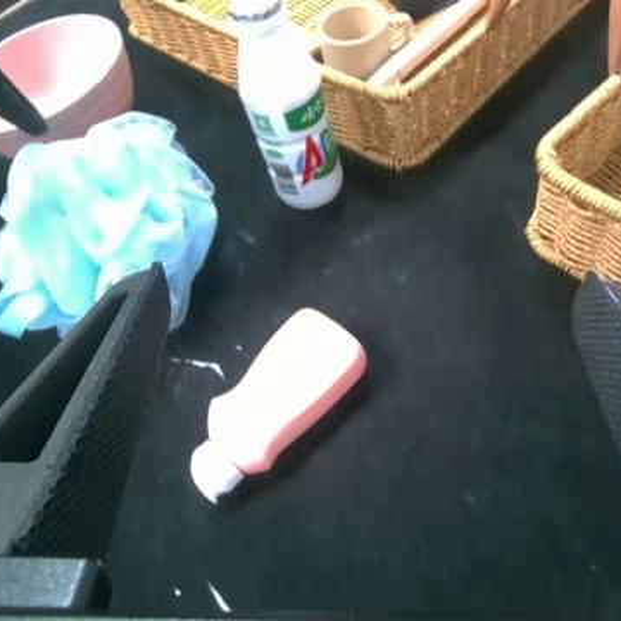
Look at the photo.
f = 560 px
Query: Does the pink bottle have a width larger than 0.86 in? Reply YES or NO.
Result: YES
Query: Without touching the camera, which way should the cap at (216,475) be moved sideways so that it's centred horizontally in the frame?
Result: right
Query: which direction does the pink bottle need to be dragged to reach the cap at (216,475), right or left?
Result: left
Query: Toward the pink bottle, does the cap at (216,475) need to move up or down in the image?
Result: up
